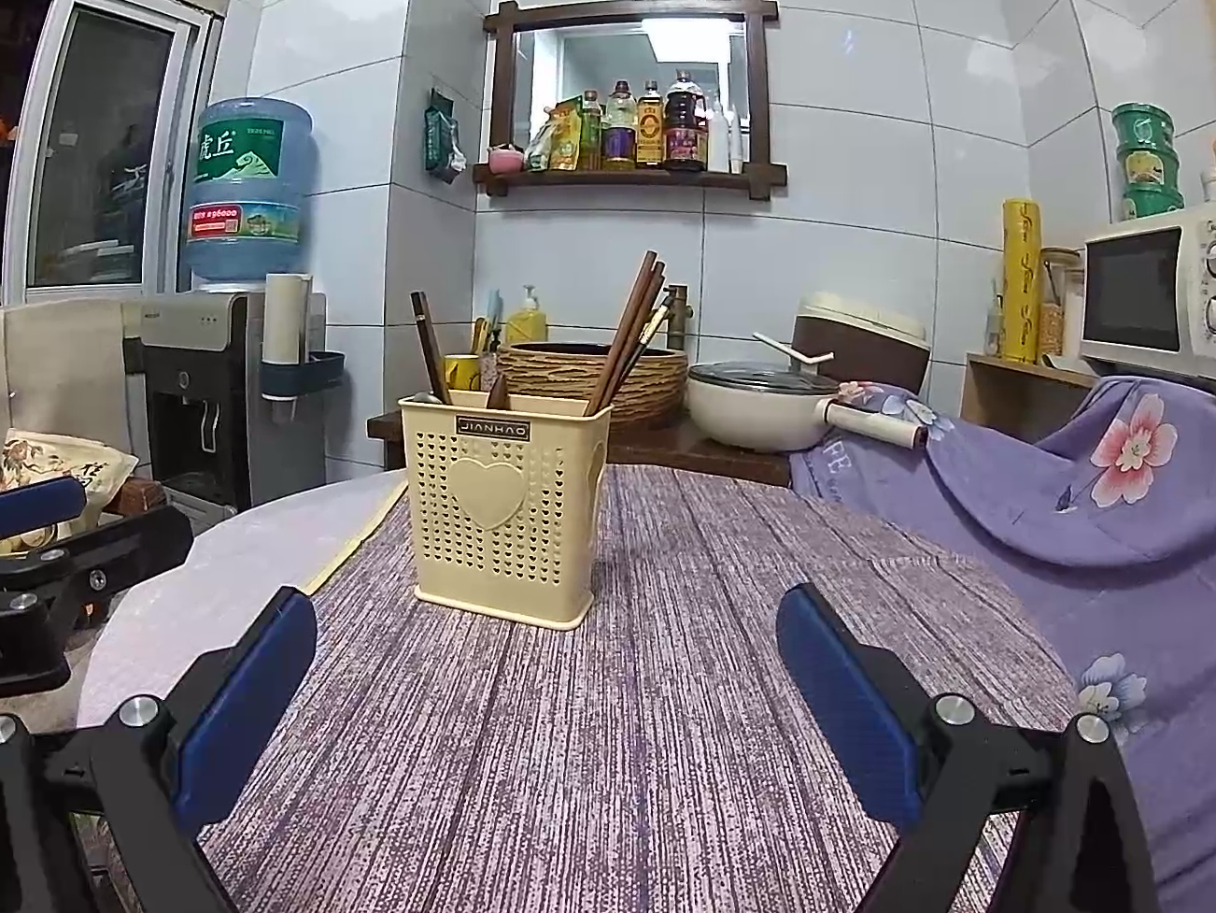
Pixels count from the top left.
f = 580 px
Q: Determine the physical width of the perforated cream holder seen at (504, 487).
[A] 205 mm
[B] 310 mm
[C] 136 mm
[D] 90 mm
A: [C] 136 mm
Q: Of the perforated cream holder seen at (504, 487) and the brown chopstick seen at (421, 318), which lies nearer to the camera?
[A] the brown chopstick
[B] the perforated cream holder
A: [B] the perforated cream holder
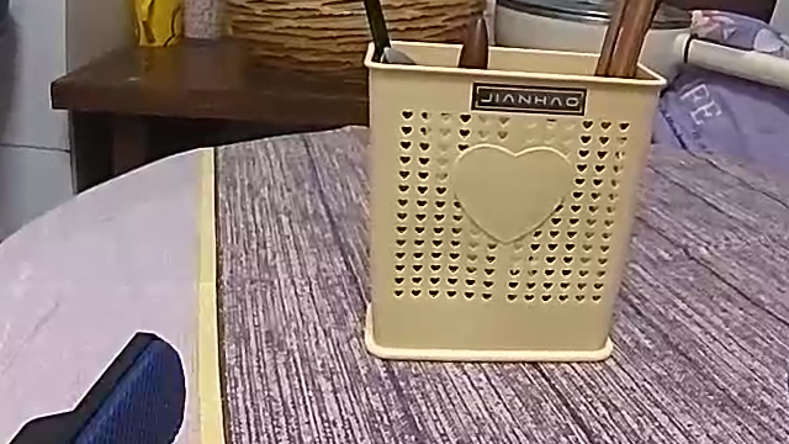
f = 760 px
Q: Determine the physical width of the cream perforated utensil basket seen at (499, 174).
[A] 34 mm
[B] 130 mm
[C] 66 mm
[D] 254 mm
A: [B] 130 mm
